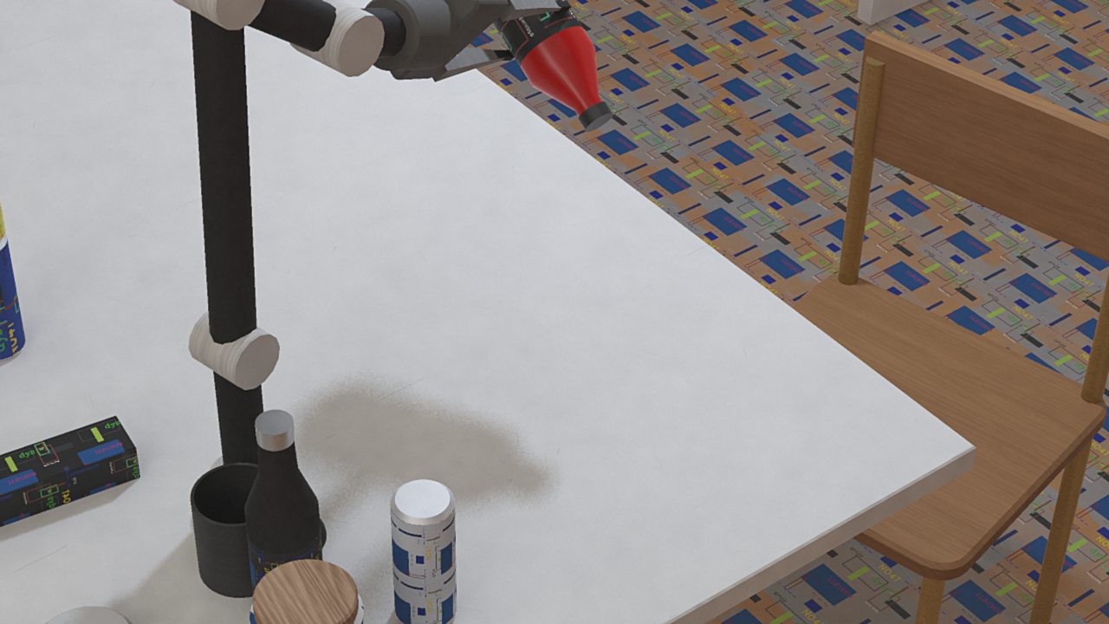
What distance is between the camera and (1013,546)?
10.681 feet

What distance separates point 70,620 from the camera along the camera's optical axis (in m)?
1.79

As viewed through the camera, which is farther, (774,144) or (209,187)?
(774,144)

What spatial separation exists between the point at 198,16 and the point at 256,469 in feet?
1.41

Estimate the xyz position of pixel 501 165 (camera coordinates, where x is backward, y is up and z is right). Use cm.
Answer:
(-236.7, 16.0, -5.8)

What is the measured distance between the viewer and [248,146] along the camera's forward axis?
171.7 centimetres

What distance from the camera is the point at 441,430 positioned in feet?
6.67

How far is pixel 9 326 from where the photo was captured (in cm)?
207.6

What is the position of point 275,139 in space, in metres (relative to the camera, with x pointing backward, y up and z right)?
(-2.398, 0.191, -0.310)

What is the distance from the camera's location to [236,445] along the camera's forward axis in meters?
1.89

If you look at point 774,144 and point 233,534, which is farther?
point 774,144

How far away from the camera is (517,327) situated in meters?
2.15

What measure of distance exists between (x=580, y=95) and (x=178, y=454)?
1.632 ft

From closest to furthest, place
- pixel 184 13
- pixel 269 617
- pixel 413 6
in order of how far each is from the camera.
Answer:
pixel 269 617, pixel 413 6, pixel 184 13

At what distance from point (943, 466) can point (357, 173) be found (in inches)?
28.78

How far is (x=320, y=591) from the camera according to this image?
1.69 metres

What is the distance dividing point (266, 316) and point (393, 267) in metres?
0.15

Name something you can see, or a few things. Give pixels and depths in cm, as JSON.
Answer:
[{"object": "can", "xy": [424, 553], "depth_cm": 177.2}]
